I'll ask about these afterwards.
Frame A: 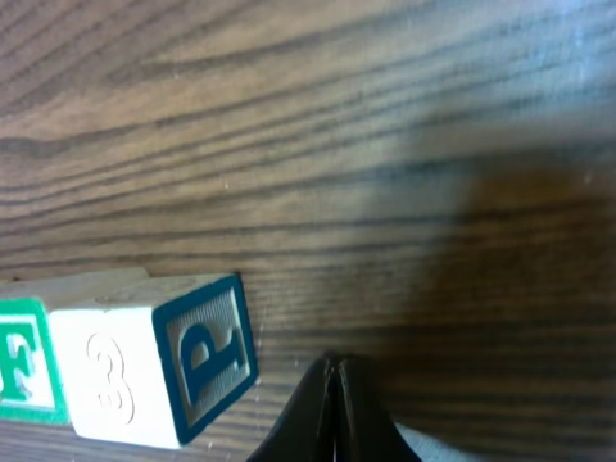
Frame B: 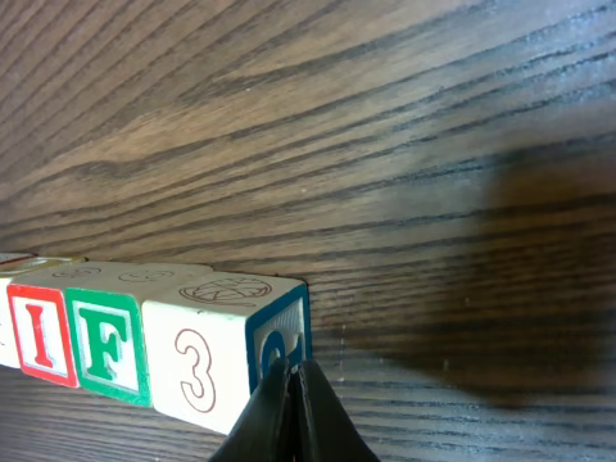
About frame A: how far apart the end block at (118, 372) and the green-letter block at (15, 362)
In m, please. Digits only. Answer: 0.033
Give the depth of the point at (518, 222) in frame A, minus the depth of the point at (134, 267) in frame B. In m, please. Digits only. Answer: -0.055
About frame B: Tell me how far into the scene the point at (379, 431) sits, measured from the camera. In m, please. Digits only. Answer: 0.109
